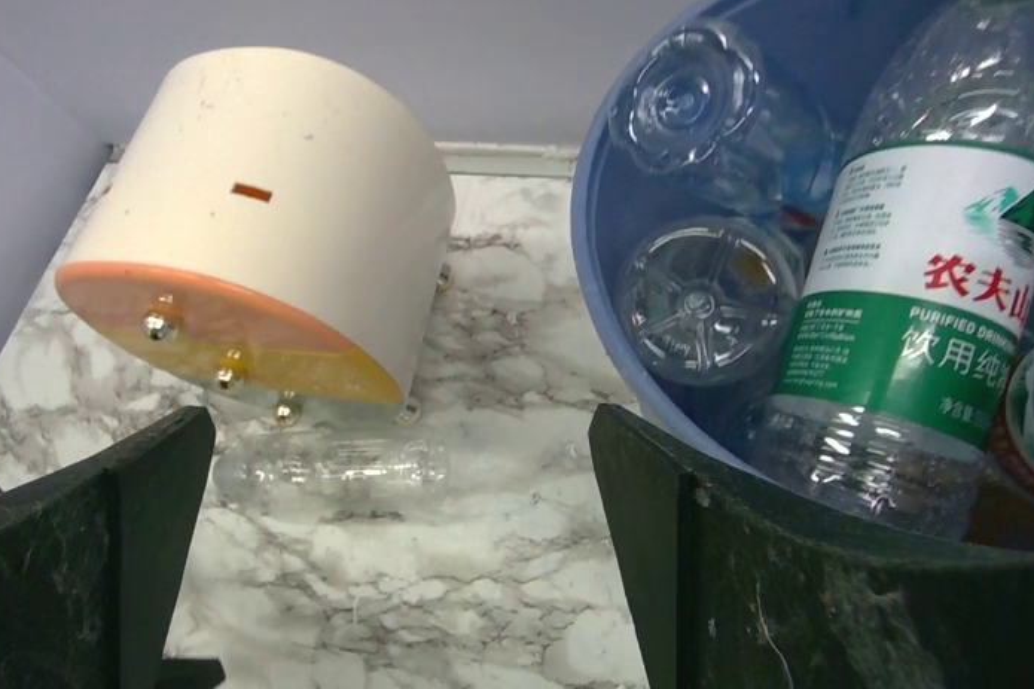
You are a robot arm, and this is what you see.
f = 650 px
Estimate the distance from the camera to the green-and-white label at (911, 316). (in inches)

7.5

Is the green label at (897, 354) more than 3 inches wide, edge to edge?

no

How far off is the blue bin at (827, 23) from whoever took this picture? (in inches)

10.7

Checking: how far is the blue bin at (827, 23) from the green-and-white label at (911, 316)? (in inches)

6.0

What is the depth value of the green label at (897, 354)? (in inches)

7.5

